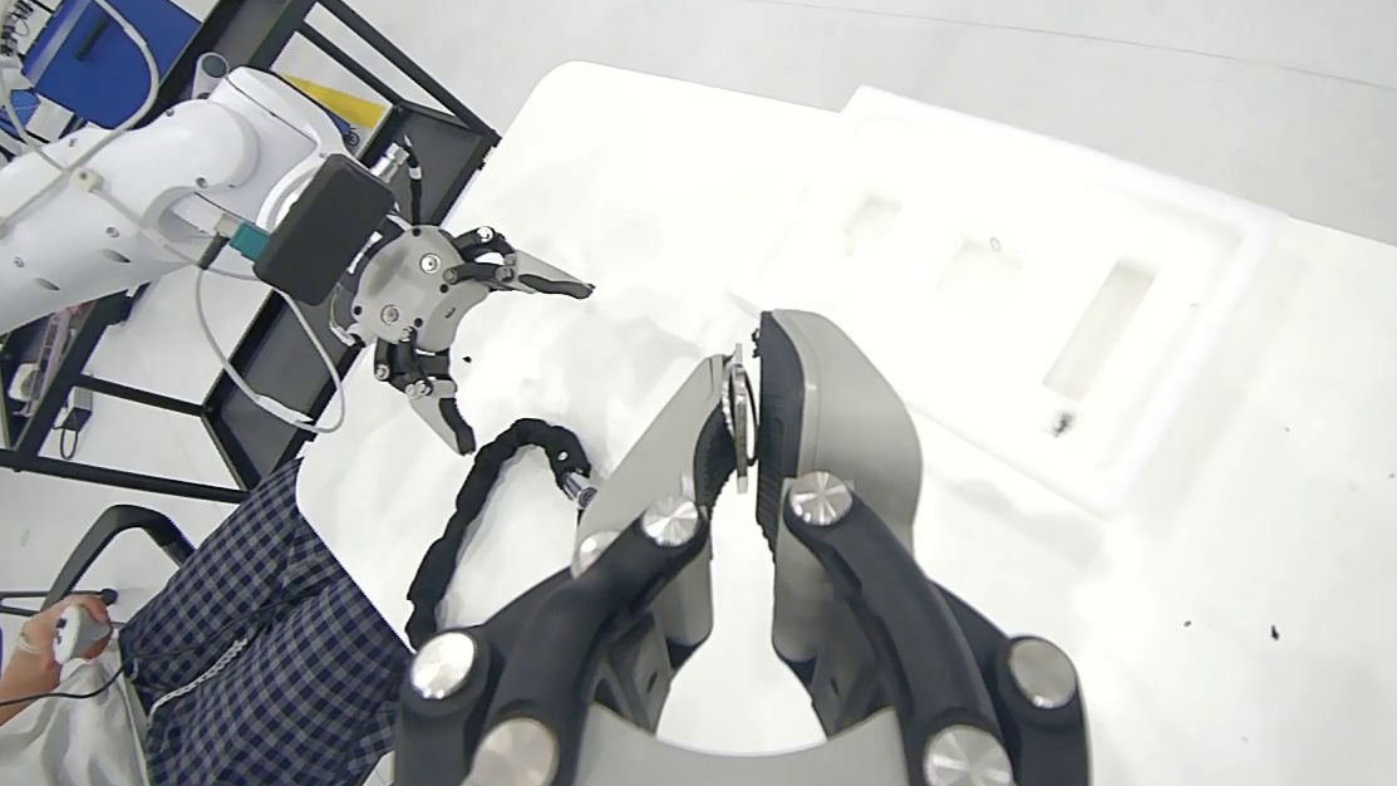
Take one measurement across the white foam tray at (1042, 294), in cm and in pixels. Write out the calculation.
Physical size ≈ 28.3 cm
Edge pixels: (835, 163), (1198, 370)
Size in pixels = √((1198 - 835)² + (370 - 163)²) = 418 px
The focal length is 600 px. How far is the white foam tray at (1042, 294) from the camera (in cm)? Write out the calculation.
Depth = focal length × physical size / size in pixels = 600 × 28.3 / 418 = 40.6 cm
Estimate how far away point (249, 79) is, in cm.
35.7
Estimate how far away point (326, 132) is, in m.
0.380
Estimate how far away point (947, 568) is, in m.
0.377
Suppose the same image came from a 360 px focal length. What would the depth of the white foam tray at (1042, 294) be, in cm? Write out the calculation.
Depth = focal length × physical size / size in pixels = 360 × 28.3 / 418 = 24.4 cm
